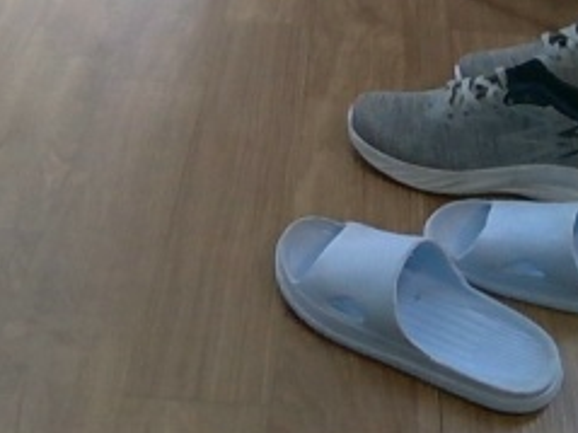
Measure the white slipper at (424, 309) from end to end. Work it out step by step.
True size ≈ 22.8 cm
Opposite edges: (276, 247), (559, 367)
Size in pixels = √((559 − 276)² + (367 − 247)²) = 307 px
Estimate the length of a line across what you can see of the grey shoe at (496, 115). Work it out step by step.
True size ≈ 10.5 cm
Opposite edges: (488, 191), (501, 73)
Size in pixels = √((501 − 488)² + (191 − 73)²) = 119 px
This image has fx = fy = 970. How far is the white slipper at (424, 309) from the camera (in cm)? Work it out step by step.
Depth = focal length × true size / size in pixels = 970 × 22.8 / 307 = 72.0 cm
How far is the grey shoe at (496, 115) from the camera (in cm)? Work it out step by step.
Depth = focal length × true size / size in pixels = 970 × 10.5 / 119 = 85.6 cm
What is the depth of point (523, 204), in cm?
77.8
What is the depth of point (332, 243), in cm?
74.6
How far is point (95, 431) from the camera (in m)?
0.647
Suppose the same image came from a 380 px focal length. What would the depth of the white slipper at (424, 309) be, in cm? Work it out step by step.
Depth = focal length × true size / size in pixels = 380 × 22.8 / 307 = 28.2 cm
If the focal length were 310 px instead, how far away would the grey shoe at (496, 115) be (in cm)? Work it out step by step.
Depth = focal length × true size / size in pixels = 310 × 10.5 / 119 = 27.4 cm
